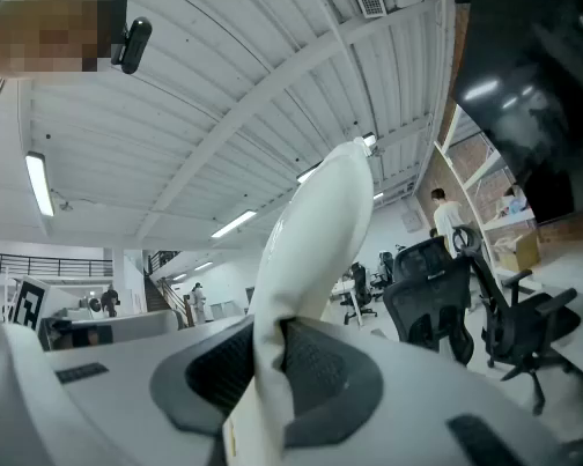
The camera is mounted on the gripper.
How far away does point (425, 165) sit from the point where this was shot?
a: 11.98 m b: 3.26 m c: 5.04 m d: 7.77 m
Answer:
b
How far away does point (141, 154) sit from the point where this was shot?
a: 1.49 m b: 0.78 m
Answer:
a
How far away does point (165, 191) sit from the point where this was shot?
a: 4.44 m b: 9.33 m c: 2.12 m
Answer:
c
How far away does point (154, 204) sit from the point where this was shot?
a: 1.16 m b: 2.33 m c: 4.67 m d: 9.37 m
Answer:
b
